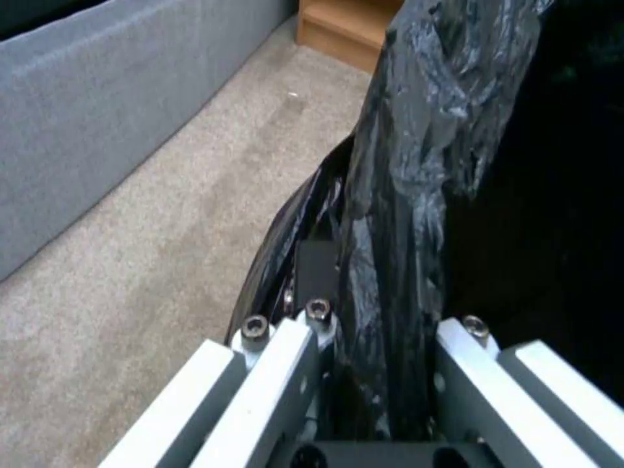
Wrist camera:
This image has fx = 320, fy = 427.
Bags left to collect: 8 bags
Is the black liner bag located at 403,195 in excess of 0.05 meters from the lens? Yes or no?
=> Yes.
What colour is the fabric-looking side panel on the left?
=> Grey, slightly bluish
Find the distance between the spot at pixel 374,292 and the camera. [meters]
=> 0.093
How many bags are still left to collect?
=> There are 8 bags left to collect.
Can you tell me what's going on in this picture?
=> A gripper with pale, bolted fingers is at a shiny black plastic bag above a beige carpet, with a grey fabric-covered panel on the left and a bit of wooden furniture at the top.
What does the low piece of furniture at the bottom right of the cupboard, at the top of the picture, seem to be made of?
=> It seems to be made of wood or a wood-like board.
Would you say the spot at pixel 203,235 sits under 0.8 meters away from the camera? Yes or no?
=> Yes.
